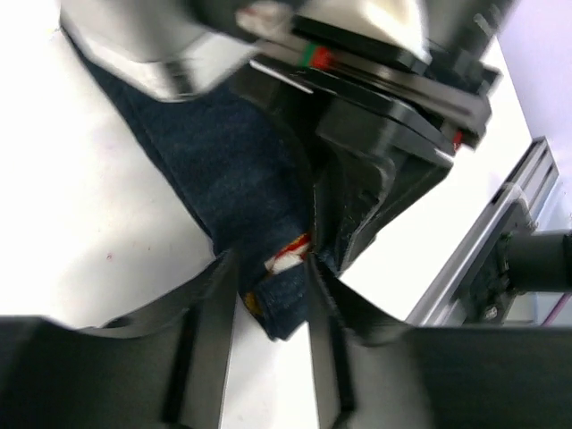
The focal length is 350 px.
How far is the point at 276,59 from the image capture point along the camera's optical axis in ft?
0.345

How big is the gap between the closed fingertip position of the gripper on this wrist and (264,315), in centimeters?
4.7

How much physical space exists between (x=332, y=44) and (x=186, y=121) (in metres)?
0.104

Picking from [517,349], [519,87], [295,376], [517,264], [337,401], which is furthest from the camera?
[519,87]

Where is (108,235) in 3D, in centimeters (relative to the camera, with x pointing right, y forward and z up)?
(-7.9, 15.7, -0.8)

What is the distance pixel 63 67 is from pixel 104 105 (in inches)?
0.87

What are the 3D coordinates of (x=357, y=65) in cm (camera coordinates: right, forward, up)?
(2.0, 9.6, 4.2)

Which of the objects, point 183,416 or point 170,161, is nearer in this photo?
point 183,416

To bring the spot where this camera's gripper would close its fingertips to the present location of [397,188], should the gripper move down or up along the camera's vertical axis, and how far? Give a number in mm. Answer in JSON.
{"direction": "up", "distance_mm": 31}

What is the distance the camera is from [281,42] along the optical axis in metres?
0.105

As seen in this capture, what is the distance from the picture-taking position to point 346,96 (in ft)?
0.307

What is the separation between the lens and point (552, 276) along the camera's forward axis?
33.1 centimetres

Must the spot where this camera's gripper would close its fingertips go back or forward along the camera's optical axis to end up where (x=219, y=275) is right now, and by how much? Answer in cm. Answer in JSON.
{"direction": "back", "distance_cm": 3.8}

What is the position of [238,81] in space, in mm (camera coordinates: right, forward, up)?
(-15, 114, 44)

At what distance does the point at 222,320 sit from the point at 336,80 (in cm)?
8.1

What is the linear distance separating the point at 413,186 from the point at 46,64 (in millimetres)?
171

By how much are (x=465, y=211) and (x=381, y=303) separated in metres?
0.170

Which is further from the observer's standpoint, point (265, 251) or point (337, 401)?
point (265, 251)

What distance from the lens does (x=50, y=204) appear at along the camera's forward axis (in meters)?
0.145

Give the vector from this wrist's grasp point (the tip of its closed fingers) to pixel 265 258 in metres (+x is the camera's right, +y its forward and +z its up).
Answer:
(-0.004, 0.040, -0.005)

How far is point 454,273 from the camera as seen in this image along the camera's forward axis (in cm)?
32.8

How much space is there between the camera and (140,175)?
0.554ft

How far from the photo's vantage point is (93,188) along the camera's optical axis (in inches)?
6.12

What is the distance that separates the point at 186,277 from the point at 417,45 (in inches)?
5.59

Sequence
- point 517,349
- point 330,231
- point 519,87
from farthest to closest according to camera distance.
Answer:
1. point 519,87
2. point 330,231
3. point 517,349

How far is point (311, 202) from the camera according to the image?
167 millimetres

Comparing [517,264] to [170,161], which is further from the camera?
[517,264]
